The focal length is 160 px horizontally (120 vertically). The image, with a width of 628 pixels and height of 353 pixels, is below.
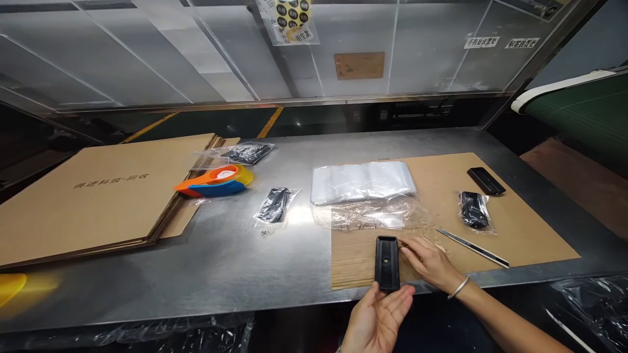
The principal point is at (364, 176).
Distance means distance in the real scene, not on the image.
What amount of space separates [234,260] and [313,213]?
0.212m

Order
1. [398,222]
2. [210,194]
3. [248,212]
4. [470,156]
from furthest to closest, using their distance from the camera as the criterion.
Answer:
[470,156] > [210,194] > [248,212] > [398,222]

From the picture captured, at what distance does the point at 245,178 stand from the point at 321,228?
1.105 feet

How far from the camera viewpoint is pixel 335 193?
0.446 metres

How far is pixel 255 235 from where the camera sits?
1.301 ft

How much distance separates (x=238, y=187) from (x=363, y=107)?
2.478 ft

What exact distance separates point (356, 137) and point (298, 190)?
1.251ft

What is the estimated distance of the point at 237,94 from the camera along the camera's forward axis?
0.492 meters

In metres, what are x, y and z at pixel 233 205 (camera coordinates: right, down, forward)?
(-0.391, 0.115, 0.465)

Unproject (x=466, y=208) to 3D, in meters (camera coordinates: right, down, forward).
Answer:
(0.268, 0.114, 0.412)

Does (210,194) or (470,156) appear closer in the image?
(210,194)

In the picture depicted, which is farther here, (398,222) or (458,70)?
(458,70)

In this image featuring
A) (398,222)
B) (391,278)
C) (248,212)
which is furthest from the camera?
(248,212)

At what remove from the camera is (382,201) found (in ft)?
1.459

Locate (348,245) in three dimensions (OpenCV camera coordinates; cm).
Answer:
(-3.9, 21.7, 37.0)

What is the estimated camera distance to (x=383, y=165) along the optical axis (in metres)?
0.507

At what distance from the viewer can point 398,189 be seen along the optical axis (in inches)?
17.32

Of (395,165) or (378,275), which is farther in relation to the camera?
(395,165)

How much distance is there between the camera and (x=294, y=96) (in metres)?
0.525

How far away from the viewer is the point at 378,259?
1.116 feet

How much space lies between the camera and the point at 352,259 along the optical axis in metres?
0.348

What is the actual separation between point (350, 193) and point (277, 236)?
0.759ft

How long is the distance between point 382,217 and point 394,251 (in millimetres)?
101
